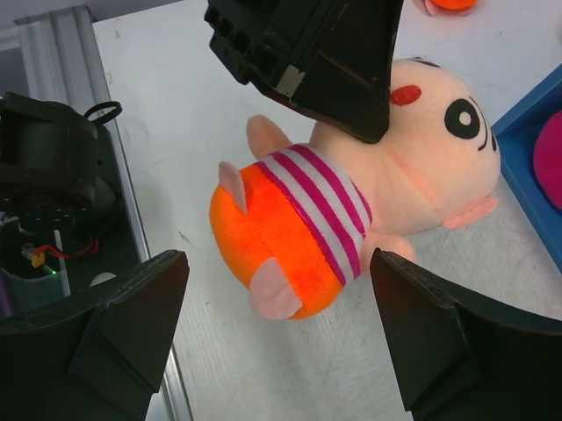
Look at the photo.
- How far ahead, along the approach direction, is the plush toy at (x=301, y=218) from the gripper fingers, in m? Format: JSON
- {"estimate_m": 0.019}
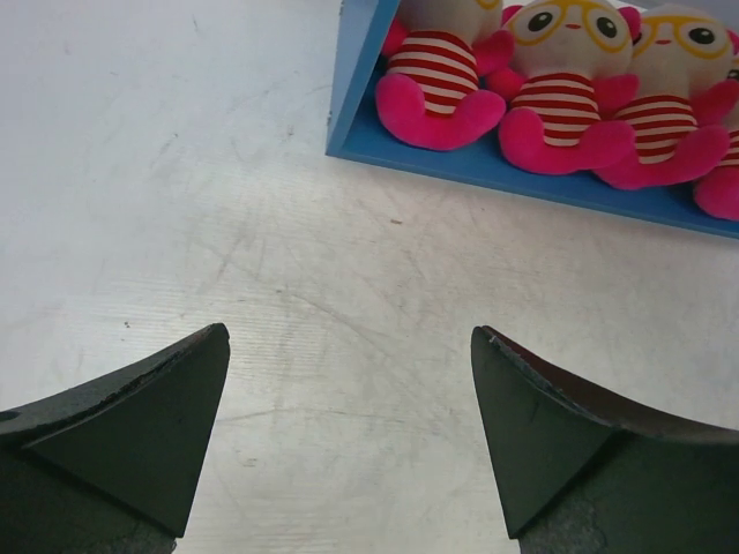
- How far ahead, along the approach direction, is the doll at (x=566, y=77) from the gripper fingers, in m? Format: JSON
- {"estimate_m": 0.312}
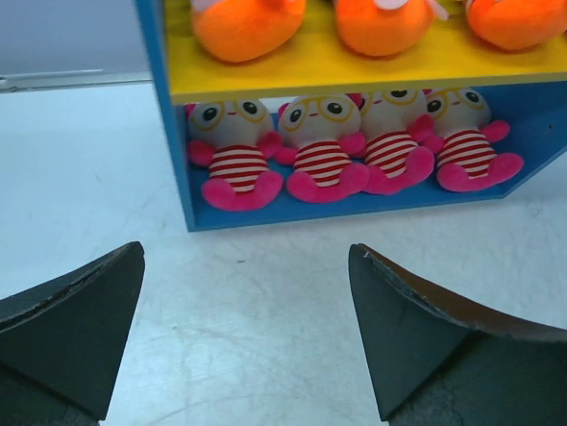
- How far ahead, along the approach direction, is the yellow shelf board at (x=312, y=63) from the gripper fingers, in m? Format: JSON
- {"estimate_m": 0.226}
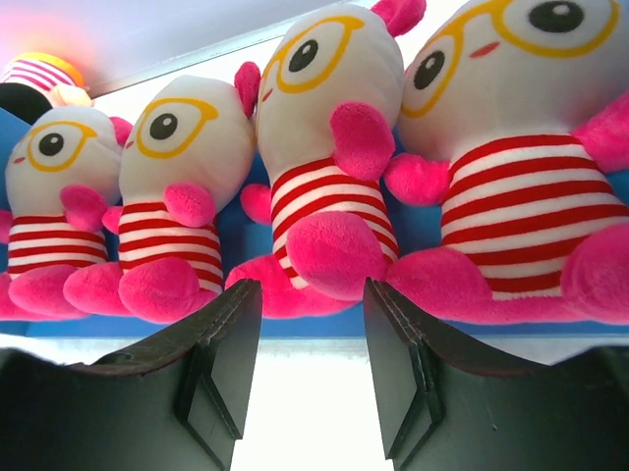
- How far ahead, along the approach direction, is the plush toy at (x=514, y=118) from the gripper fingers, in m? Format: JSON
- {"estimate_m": 0.071}
